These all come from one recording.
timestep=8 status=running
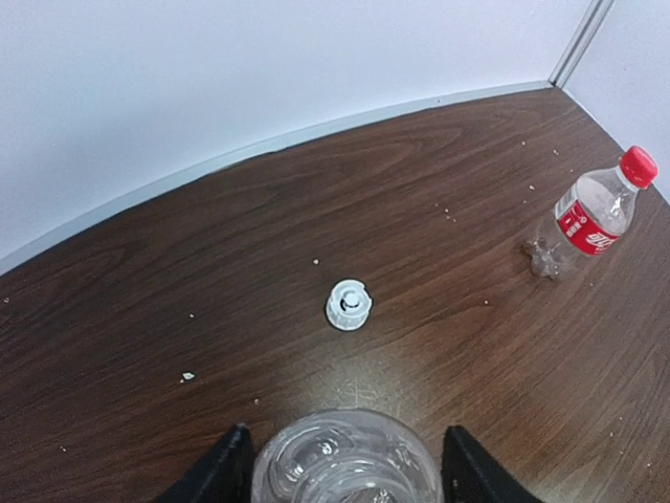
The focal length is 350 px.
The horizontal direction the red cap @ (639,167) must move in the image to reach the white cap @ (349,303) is left.
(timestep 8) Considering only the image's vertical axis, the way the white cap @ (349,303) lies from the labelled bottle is down.
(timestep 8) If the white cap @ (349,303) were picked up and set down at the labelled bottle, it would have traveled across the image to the right.
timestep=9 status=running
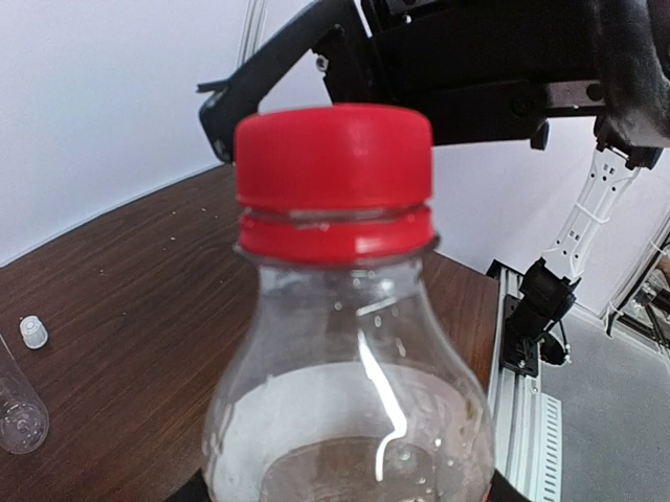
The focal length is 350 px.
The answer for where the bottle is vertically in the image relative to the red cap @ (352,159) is down.
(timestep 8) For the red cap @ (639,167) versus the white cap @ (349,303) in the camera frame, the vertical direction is up.
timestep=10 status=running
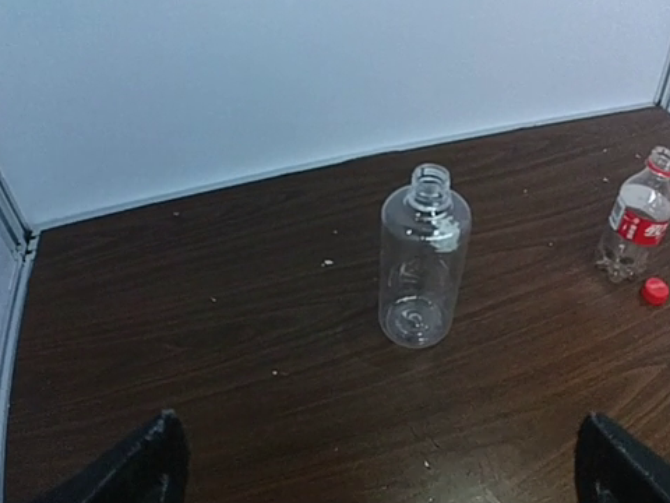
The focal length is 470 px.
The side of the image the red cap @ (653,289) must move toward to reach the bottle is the left.
